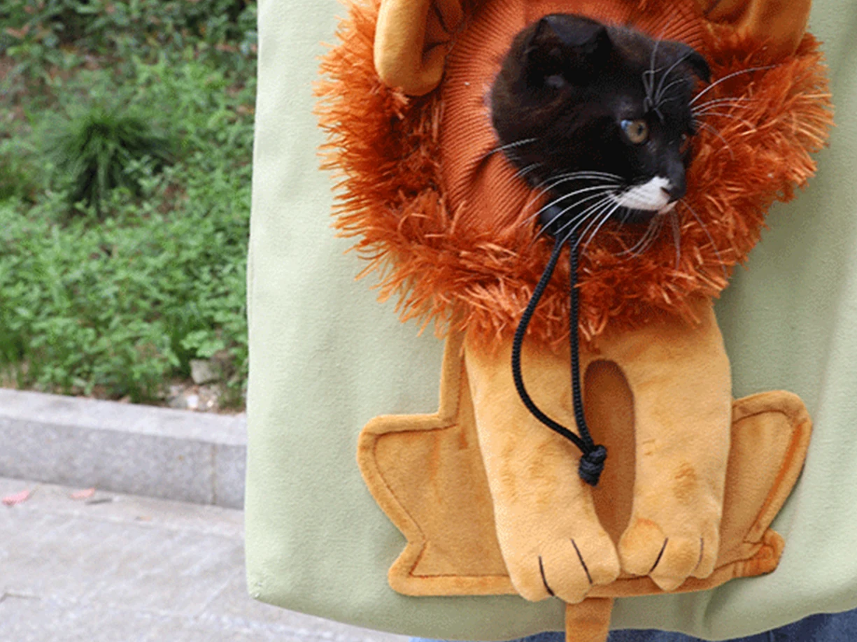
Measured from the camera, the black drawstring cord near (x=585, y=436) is 33.7 in away.
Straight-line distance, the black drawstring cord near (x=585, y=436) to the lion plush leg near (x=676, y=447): 2.0 in.
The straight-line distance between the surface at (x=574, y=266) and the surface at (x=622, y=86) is 3.7 in.
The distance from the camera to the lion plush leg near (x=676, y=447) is 34.1 in.
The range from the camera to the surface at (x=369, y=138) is 33.6 in.
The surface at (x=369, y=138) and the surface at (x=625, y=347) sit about 6.8 in from each other.
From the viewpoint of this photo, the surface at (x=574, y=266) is 33.0 in away.
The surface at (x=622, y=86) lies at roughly 32.8 in from the camera.
